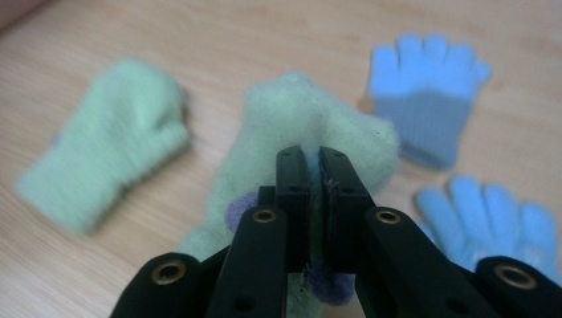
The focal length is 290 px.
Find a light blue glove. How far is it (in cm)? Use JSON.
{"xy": [479, 227], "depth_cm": 16.3}
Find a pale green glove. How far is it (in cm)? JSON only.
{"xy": [123, 134], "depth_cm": 17.8}
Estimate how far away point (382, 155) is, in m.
0.117
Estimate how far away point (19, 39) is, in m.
0.250
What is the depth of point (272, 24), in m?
0.260
